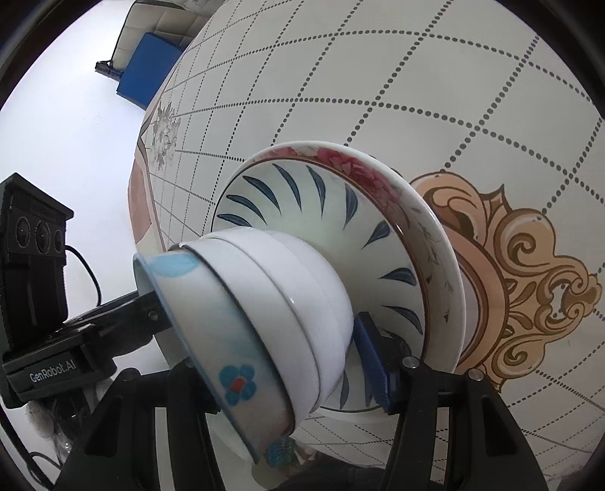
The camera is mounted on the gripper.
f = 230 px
Question: What's the distance to pixel <263, 406> from the camera position?
Answer: 6.3 centimetres

Question: Tell me the distance from the camera to pixel <261, 221>.
Answer: 17.0 centimetres

Question: Going by depth from the camera, is pixel <198, 177> the nearer one relative to pixel <484, 154>? (Y/N)
Answer: N

Question: From where this photo was taken, how far away is pixel <483, 173>?
Answer: 8.7 centimetres

Question: How far from the camera would you say pixel <454, 142> is?
Answer: 9.3 centimetres

Question: What's the spatial distance between pixel <454, 142> and pixel <198, 177>?
Answer: 27.5 centimetres

